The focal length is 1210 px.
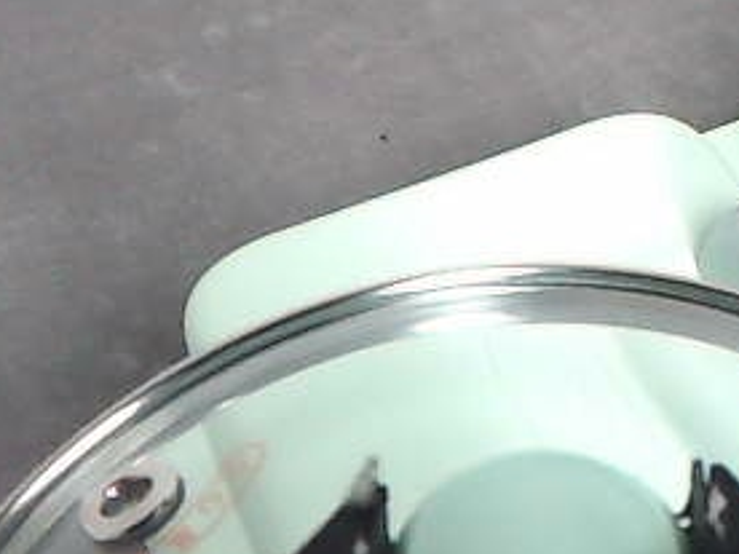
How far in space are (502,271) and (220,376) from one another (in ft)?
0.152

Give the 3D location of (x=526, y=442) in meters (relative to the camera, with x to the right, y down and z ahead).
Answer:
(0.023, 0.025, 0.180)

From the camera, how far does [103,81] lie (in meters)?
0.493

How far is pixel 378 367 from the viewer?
0.185 m

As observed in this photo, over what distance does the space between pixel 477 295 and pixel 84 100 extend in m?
0.329

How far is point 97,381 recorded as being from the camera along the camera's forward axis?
16.48 inches

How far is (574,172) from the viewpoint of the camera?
35.0 cm

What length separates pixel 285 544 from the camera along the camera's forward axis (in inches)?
6.68

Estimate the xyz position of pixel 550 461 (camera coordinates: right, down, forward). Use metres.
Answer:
(0.018, 0.018, 0.119)

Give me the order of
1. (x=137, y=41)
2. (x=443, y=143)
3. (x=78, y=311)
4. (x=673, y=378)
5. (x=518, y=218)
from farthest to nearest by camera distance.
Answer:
1. (x=137, y=41)
2. (x=443, y=143)
3. (x=78, y=311)
4. (x=518, y=218)
5. (x=673, y=378)

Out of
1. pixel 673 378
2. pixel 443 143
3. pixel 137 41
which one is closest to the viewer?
pixel 673 378

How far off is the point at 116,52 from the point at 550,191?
226mm

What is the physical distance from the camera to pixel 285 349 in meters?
0.185

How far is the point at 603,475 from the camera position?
11.6 cm

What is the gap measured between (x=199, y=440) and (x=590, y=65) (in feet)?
1.158

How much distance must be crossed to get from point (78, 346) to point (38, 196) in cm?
6.7

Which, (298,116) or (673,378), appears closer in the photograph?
(673,378)

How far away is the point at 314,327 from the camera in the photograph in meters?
0.187

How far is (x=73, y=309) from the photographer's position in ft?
1.427

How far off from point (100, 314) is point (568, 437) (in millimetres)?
277

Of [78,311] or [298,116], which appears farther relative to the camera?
[298,116]

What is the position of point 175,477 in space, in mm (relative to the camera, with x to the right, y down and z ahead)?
(-25, 27, 169)

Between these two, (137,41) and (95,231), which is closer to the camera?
(95,231)
